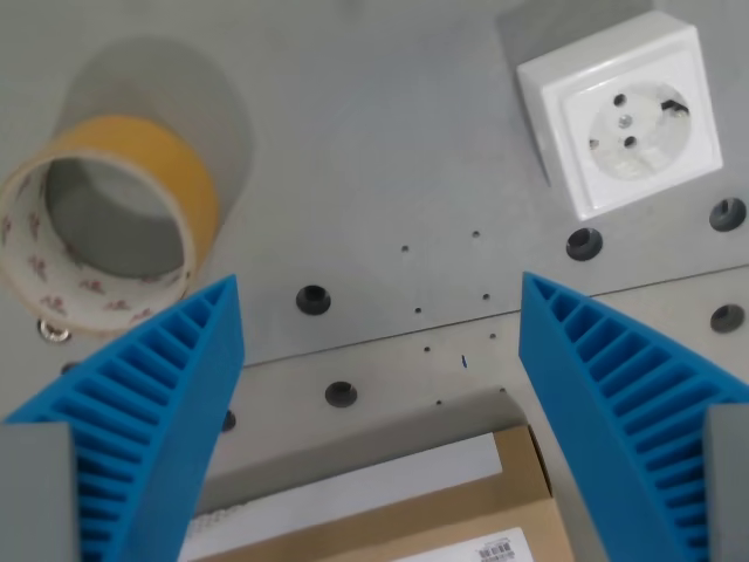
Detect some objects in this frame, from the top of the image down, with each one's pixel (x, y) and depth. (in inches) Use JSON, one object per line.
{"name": "white power socket", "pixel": [620, 115], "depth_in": 11.6}
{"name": "yellow tape roll", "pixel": [41, 269], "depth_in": 12.8}
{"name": "cardboard box", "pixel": [512, 514], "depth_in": 14.0}

